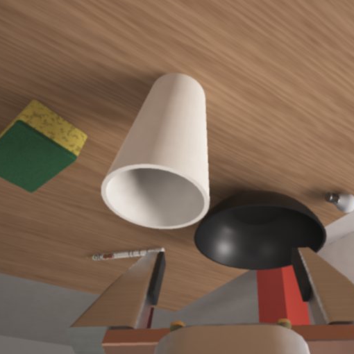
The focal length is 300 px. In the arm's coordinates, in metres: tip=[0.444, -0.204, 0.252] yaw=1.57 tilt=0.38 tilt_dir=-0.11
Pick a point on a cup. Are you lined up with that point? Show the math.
Cup: at (164, 147)
Where the gripper would land: (230, 80)
Gap right in the picture ≈ -0.038 m
Gap up in the picture ≈ 0.016 m, after correcting for the viewing angle (in raw pixels, the point is below the landing spot)
Picture right, in the arm's axes = (cos(yaw), sin(yaw)) = (cos(1.57), sin(1.57)) = (0.001, 1.000)
Picture up, in the arm's axes = (-sin(yaw), cos(yaw)) = (-1.000, 0.001)
Move = gap right · picture right + gap up · picture up = -0.038 · (0.001, 1.000) + 0.016 · (-1.000, 0.001) = (-0.016, -0.038) m
Target = tip + move = (0.444, -0.204) + (-0.016, -0.038) = (0.428, -0.242) m
Distance to move = √((-0.016)² + (-0.038)²) = 0.041 m
Lined up (within 0.02 m)? 0.041 ≥ 0.02, so no
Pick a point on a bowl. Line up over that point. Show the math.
Bowl: at (258, 230)
Where the gripper would land: (230, 80)
Gap right in the picture ≈ 0.036 m
Gap up in the picture ≈ -0.231 m
Picture right, in the arm's axes = (cos(yaw), sin(yaw)) = (cos(1.57), sin(1.57)) = (0.001, 1.000)
Picture up, in the arm's axes = (-sin(yaw), cos(yaw)) = (-1.000, 0.001)
Move = gap right · picture right + gap up · picture up = 0.036 · (0.001, 1.000) + (-0.231) · (-1.000, 0.001) = (0.231, 0.036) m
Target = tip + move = (0.444, -0.204) + (0.231, 0.036) = (0.675, -0.168) m
Distance to move = √(0.231² + 0.036²) = 0.234 m
Lined up to begin with (within 0.02 m)? 0.234 ≥ 0.02, so no
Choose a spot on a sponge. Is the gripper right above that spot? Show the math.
Sponge: at (33, 148)
Where the gripper would land: (230, 80)
Gap right in the picture ≈ -0.177 m
Gap up in the picture ≈ -0.043 m
Picture right, in the arm's axes = (cos(yaw), sin(yaw)) = (cos(1.57), sin(1.57)) = (0.001, 1.000)
Picture up, in the arm's axes = (-sin(yaw), cos(yaw)) = (-1.000, 0.001)
Move = gap right · picture right + gap up · picture up = -0.177 · (0.001, 1.000) + (-0.043) · (-1.000, 0.001) = (0.043, -0.177) m
Target = tip + move = (0.444, -0.204) + (0.043, -0.177) = (0.487, -0.381) m
Distance to move = √(0.043² + (-0.177)²) = 0.182 m
Lined up (within 0.02 m)? 0.182 ≥ 0.02, so no
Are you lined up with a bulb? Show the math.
Bulb: at (342, 201)
Where the gripper would land: (230, 80)
Gap right in the picture ≈ 0.127 m
Gap up in the picture ≈ -0.147 m
Picture right, in the arm's axes = (cos(yaw), sin(yaw)) = (cos(1.57), sin(1.57)) = (0.001, 1.000)
Picture up, in the arm's axes = (-sin(yaw), cos(yaw)) = (-1.000, 0.001)
Move = gap right · picture right + gap up · picture up = 0.127 · (0.001, 1.000) + (-0.147) · (-1.000, 0.001) = (0.147, 0.127) m
Target = tip + move = (0.444, -0.204) + (0.147, 0.127) = (0.591, -0.077) m
Distance to move = √(0.147² + 0.127²) = 0.194 m
Lined up (within 0.02 m)? 0.194 ≥ 0.02, so no
